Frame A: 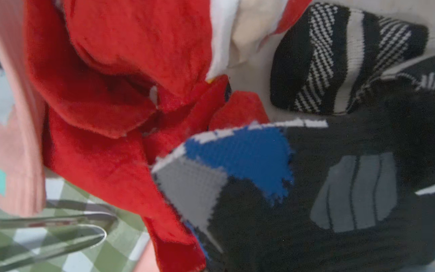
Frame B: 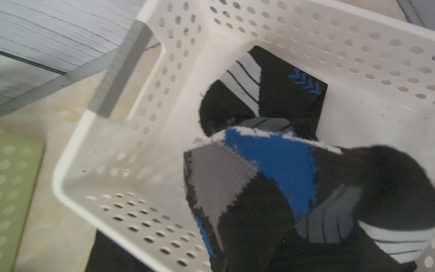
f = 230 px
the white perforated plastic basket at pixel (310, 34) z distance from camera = 18.3 cm
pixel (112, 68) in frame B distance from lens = 19.5 cm
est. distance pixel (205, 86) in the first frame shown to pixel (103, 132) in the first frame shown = 6.5 cm
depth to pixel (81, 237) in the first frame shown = 20.5 cm
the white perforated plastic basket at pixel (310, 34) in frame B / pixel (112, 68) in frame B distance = 16.7 cm
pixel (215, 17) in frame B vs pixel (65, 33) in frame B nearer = pixel (215, 17) in frame B
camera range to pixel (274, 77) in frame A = 15.7 cm
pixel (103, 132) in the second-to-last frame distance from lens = 12.9 cm
